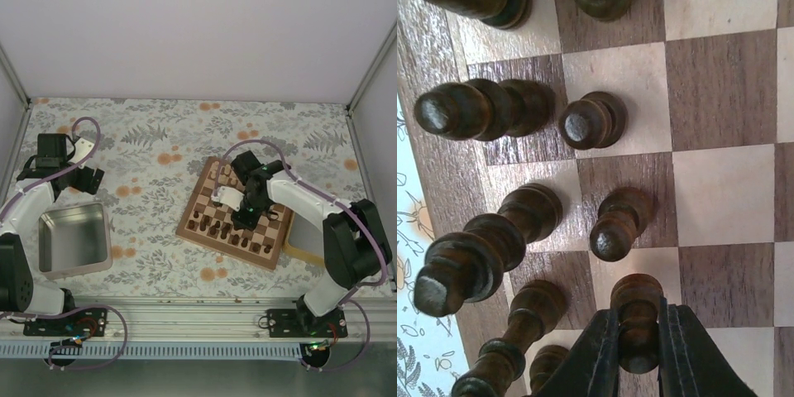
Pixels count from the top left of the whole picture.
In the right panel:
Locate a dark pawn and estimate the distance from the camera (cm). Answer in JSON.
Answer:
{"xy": [636, 291], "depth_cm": 9.9}

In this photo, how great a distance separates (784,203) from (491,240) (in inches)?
3.22

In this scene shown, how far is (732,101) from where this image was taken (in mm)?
96

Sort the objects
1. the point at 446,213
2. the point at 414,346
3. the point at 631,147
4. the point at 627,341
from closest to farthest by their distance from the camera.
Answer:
1. the point at 627,341
2. the point at 631,147
3. the point at 446,213
4. the point at 414,346

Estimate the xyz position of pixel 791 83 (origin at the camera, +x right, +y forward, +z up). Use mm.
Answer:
(54, 91, 31)

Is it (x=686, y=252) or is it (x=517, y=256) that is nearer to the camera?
(x=517, y=256)

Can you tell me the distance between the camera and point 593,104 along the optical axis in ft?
0.27

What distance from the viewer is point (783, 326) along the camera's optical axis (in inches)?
4.36

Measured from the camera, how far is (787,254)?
4.09 inches

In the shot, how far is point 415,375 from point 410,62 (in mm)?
151

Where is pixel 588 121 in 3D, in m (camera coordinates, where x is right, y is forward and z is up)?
(-0.001, 0.080, 0.017)

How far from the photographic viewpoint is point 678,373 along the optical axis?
63 millimetres

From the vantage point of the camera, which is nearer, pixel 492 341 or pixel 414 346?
pixel 492 341

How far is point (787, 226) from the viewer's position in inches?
4.00

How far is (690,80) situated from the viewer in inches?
3.83

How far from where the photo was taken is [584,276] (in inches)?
4.81

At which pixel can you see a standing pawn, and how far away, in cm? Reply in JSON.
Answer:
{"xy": [618, 224], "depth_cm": 8.9}

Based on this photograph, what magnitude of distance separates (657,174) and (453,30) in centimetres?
7.3

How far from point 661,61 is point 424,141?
0.08 meters
